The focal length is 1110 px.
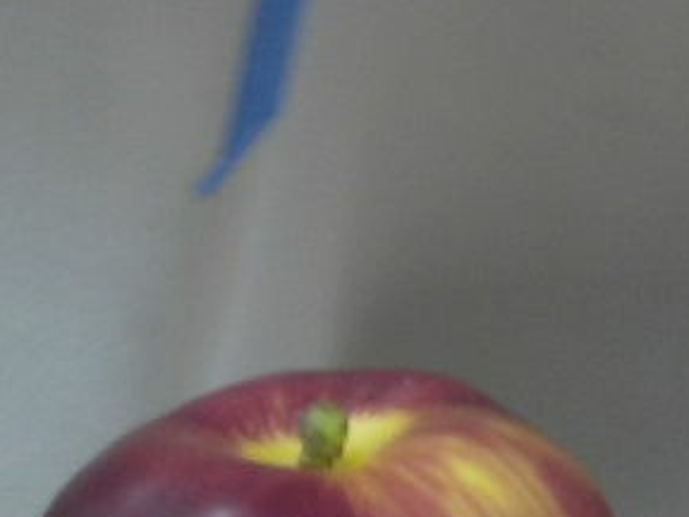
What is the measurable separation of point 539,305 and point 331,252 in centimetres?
4.2

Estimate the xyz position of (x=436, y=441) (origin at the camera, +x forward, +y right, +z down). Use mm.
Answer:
(140, 11, 23)

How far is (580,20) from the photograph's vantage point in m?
0.22

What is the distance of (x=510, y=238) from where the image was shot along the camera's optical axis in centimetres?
22.1

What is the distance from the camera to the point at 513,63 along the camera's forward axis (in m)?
0.22

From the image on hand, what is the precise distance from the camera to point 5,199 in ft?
0.72

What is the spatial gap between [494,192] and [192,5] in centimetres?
6.9

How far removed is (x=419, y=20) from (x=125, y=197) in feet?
0.22

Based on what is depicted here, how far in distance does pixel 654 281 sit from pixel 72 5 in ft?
0.41

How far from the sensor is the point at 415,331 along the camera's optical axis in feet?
0.73

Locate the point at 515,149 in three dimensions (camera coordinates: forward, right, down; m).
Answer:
(0.220, 0.032, -0.021)

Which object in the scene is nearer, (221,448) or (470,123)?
(221,448)

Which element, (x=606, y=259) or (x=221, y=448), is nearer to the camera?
(x=221, y=448)

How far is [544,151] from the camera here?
0.22m

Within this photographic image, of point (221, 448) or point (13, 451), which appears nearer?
point (221, 448)

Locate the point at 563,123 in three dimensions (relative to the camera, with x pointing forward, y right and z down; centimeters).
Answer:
(21.9, 4.1, -2.6)

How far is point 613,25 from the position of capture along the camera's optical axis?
0.714 ft

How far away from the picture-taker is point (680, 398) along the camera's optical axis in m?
0.22

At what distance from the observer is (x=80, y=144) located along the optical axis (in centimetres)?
21.9

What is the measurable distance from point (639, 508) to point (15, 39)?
15.5 cm
